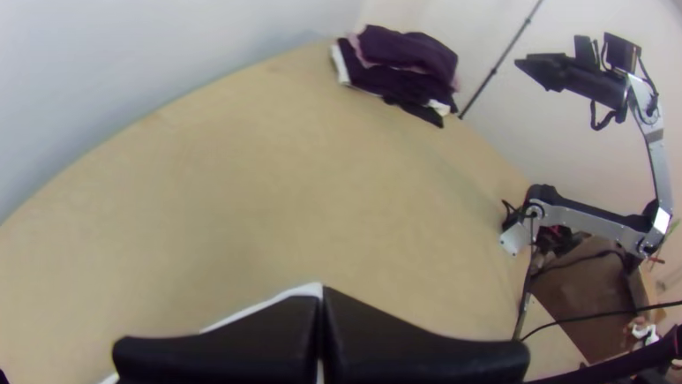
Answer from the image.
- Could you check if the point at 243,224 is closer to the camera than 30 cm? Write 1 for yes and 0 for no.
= 0
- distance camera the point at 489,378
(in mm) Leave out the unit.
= 38
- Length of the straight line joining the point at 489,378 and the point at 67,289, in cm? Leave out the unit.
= 45.0
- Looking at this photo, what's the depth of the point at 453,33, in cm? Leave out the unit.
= 170.2
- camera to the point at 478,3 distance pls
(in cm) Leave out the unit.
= 148.3
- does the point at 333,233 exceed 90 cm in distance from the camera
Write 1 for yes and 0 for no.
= 0
